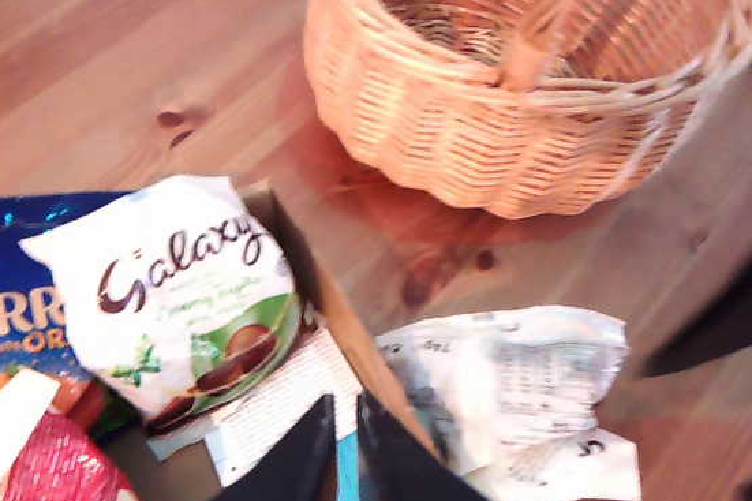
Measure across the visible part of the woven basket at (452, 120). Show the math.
True size ~ 19.9 cm
Opposite edges: (310, 81), (725, 81)
Size in the image = 725 - 310 = 415 px
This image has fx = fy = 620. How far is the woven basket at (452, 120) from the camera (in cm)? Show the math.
Distance = focal length * true size / size in the image = 620 * 19.9 / 415 = 29.7 cm
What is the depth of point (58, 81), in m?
0.413
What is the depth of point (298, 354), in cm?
33.4
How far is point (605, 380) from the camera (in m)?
0.268
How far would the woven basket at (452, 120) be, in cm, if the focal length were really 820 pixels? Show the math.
Distance = focal length * true size / size in the image = 820 * 19.9 / 415 = 39.3 cm
